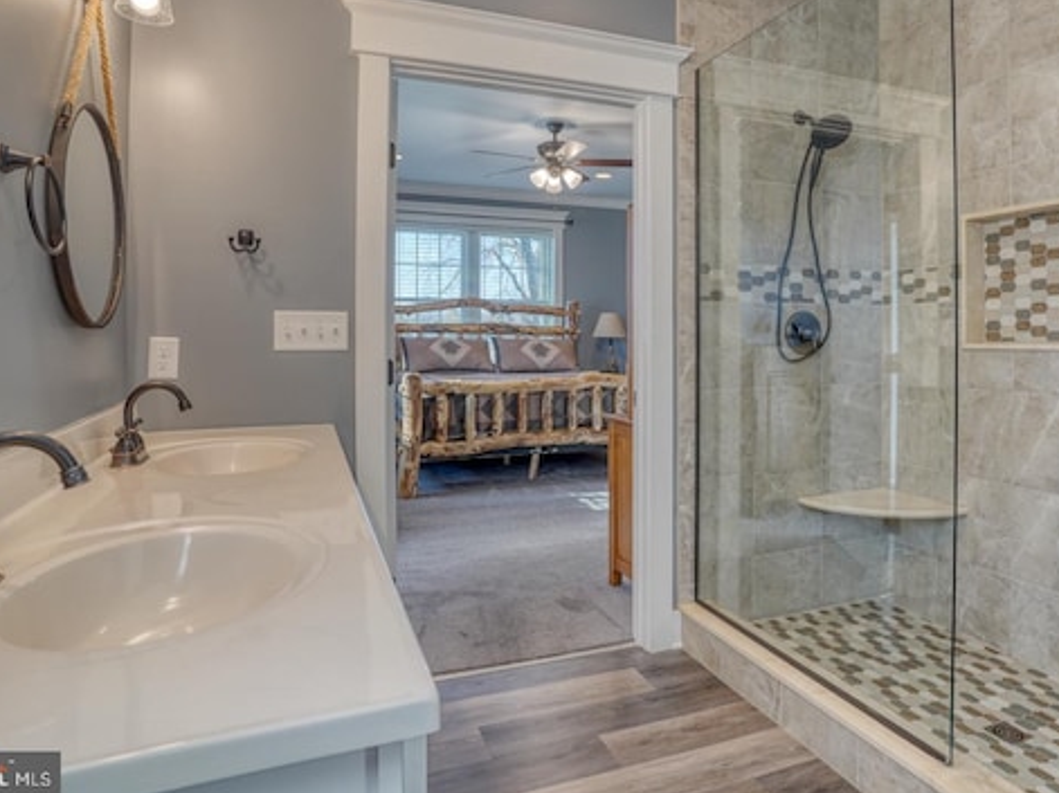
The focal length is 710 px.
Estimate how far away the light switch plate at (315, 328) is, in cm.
212.3
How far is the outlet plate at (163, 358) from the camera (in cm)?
197.9
